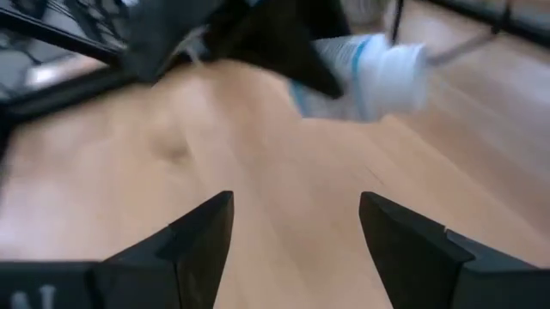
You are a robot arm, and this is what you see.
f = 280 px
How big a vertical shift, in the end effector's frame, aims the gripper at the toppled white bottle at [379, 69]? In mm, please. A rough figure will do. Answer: Up: 45 millimetres
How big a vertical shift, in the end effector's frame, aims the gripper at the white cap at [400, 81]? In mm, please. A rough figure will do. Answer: Up: 40 millimetres
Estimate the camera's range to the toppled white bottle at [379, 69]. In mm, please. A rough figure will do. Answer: 153 millimetres
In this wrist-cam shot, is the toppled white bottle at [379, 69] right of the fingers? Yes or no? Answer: Yes
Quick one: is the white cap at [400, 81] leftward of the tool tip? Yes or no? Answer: No
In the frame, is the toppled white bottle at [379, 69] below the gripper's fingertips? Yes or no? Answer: No
